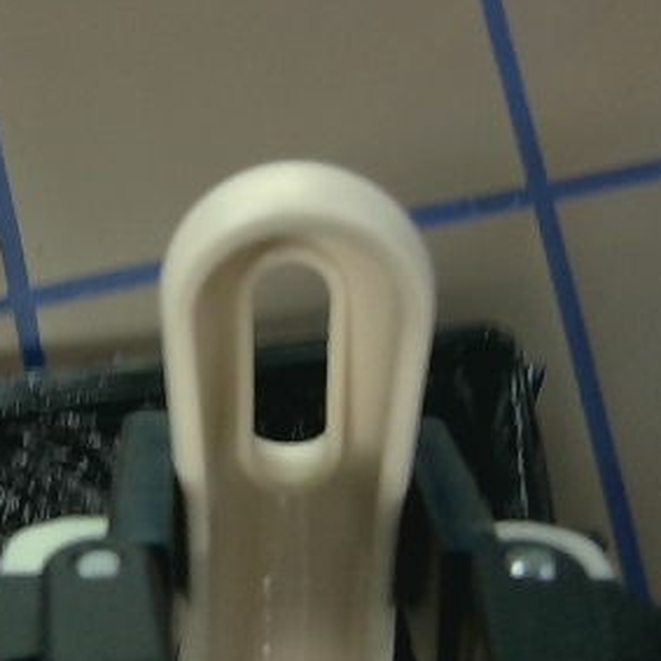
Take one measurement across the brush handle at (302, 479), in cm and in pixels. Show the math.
Actual span ~ 2.8 cm
Opposite edges: (181, 479), (407, 479)
Span in pixels = 407 - 181 = 226 px
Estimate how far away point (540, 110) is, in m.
0.49
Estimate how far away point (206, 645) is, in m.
0.15
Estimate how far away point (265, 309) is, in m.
0.50
